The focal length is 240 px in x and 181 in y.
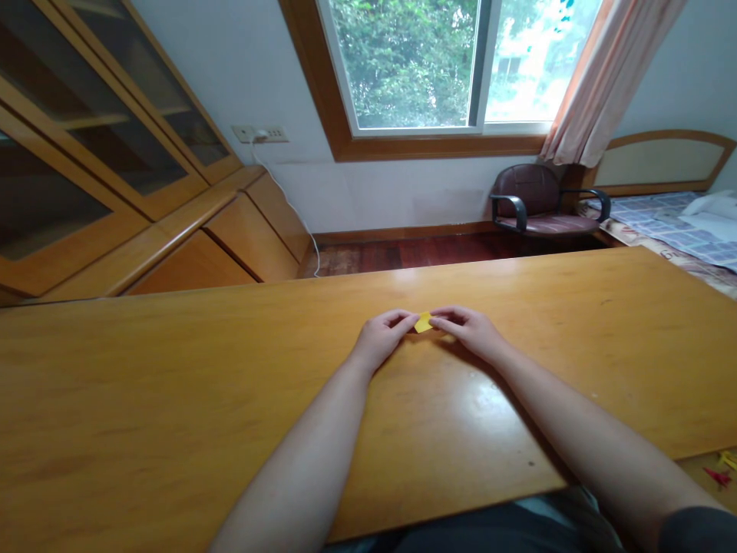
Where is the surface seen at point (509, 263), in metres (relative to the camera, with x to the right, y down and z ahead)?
(0.353, -0.043, 0.542)

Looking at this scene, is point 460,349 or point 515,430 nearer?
point 515,430

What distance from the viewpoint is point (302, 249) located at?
1839 mm

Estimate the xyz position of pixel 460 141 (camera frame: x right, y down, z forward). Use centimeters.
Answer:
(53.3, -107.0, 132.9)

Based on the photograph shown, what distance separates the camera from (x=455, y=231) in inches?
72.73

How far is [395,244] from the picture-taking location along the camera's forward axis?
1915mm

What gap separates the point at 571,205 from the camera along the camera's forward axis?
133.5cm

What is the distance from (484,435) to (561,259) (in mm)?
532

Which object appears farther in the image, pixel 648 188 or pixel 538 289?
pixel 648 188

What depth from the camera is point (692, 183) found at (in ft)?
3.72

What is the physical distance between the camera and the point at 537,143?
126.0 centimetres

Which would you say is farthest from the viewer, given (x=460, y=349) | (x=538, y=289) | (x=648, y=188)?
(x=648, y=188)

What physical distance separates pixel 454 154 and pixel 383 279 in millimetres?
1393

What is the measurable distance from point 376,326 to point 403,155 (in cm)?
154.1

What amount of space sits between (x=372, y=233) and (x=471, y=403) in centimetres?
176.1

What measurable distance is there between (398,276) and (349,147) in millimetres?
1303

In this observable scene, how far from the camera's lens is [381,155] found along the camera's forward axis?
1470 mm

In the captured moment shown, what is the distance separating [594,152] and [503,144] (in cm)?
54.6

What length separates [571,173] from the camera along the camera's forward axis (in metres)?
1.27

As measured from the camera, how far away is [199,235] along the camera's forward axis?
1.01m

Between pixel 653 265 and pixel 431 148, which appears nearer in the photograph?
pixel 653 265

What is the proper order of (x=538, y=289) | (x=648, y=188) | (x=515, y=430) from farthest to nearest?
1. (x=648, y=188)
2. (x=538, y=289)
3. (x=515, y=430)

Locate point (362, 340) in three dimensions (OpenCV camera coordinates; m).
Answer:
(-0.007, 0.125, 0.370)
